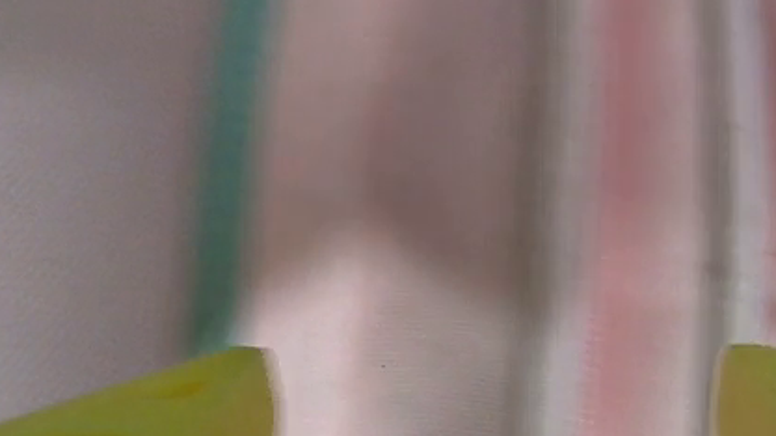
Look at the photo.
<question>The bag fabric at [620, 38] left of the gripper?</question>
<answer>No.</answer>
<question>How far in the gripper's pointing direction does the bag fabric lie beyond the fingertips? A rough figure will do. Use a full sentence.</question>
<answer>The along-axis distance from the fingertips to the bag fabric works out to 55 mm.</answer>
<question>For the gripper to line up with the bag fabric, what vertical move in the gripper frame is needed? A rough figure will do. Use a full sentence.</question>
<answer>In the gripper's frame, the bag fabric sits relative to its pointing line, up or down, at 27 mm up.</answer>
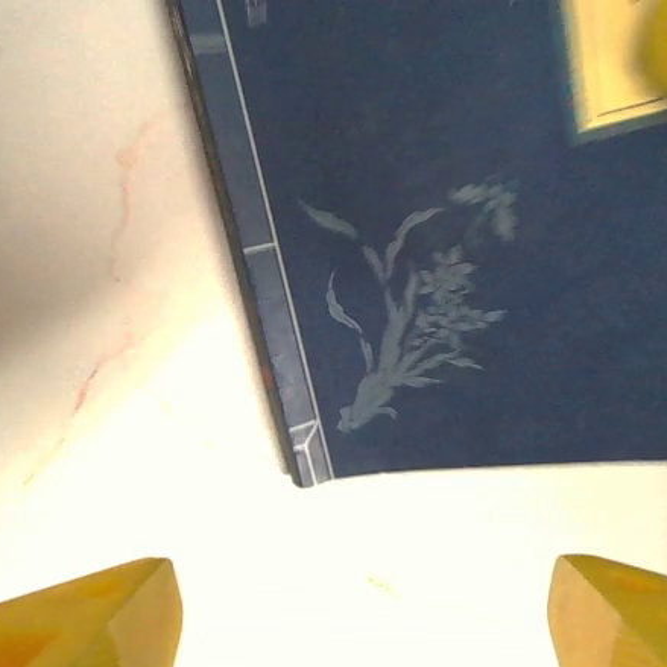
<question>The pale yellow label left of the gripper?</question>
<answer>No.</answer>
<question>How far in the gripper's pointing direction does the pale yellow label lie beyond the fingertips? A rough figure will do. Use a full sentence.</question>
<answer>The along-axis distance from the fingertips to the pale yellow label works out to 67 mm.</answer>
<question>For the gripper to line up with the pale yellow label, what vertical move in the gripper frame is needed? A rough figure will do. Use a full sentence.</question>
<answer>In the gripper's frame, the pale yellow label sits relative to its pointing line, up or down, at 69 mm up.</answer>
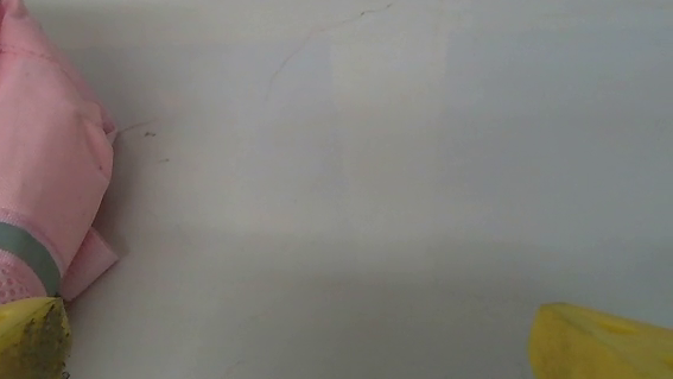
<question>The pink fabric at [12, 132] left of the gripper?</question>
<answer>Yes.</answer>
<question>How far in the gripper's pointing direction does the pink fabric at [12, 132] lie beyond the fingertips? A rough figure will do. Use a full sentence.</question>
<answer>The along-axis distance from the fingertips to the pink fabric at [12, 132] works out to 84 mm.</answer>
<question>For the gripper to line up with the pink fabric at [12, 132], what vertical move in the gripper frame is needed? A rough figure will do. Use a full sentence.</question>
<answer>In the gripper's frame, the pink fabric at [12, 132] sits relative to its pointing line, up or down, at 5 mm up.</answer>
